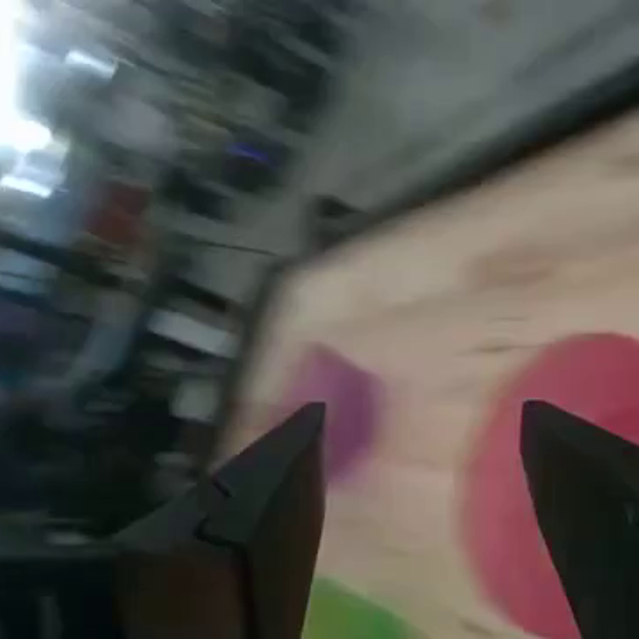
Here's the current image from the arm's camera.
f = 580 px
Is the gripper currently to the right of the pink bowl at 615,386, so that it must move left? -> no
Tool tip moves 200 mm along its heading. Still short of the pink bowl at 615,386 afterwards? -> no
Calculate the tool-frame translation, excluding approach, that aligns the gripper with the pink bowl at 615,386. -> right: 106 mm and down: 68 mm
